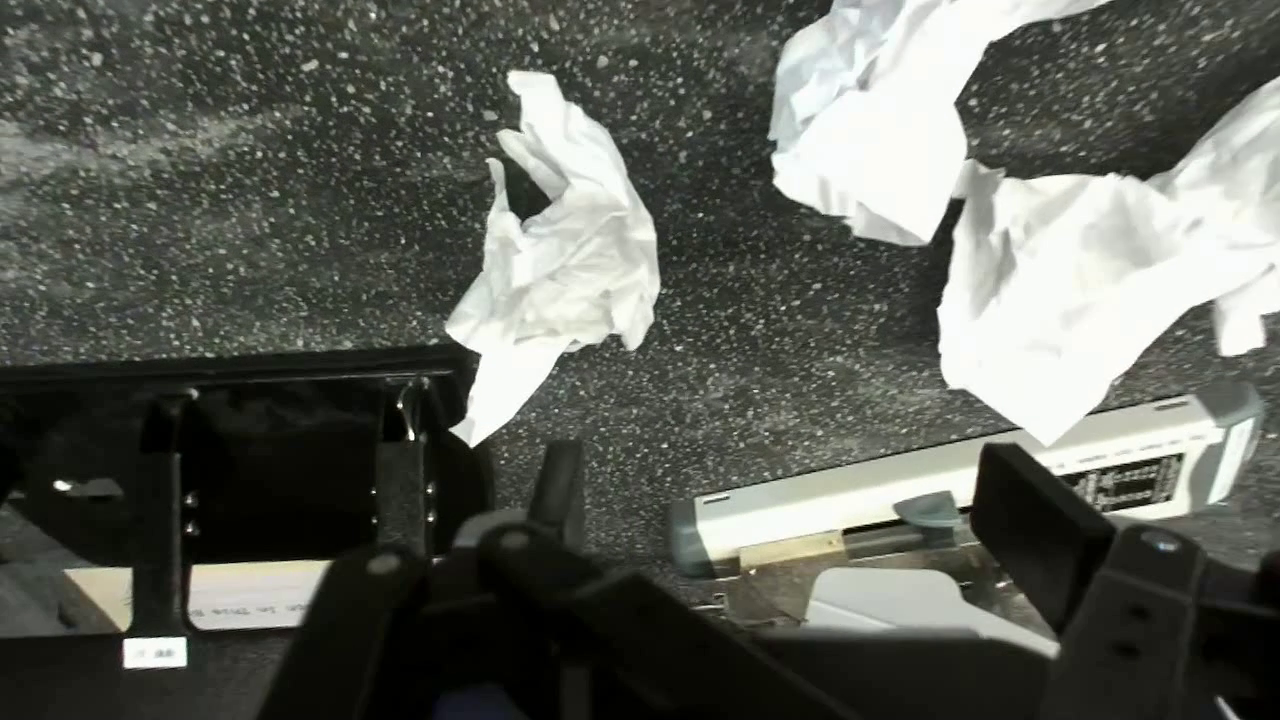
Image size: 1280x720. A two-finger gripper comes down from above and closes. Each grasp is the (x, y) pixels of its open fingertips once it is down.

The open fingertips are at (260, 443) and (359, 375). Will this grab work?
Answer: No

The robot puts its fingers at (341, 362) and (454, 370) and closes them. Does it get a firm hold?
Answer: No

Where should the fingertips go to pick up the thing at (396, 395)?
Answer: [[359, 461], [455, 454]]

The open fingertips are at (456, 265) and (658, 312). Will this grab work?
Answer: Yes

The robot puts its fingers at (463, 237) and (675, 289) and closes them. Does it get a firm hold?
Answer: Yes

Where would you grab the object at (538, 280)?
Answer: [[458, 242], [671, 306]]

